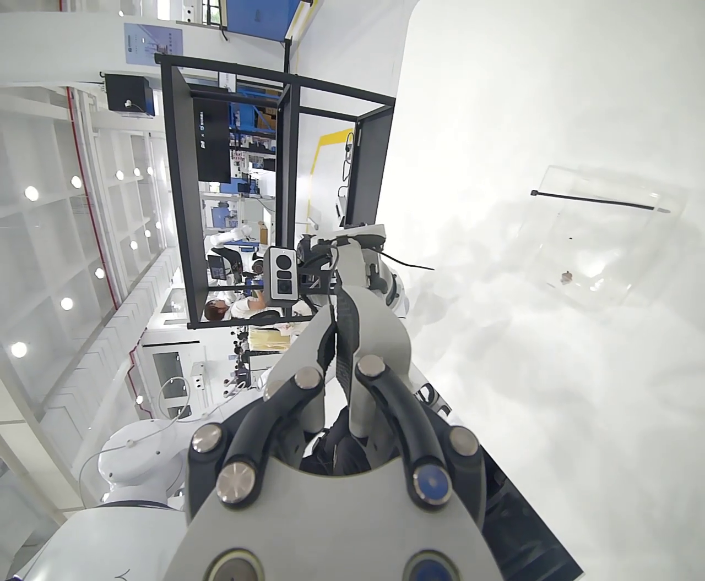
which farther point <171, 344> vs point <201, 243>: Point <171, 344>
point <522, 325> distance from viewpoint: 29.5 cm
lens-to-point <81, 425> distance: 319.7 cm
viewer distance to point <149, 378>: 460.1 cm
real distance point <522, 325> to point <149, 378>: 579.1 cm
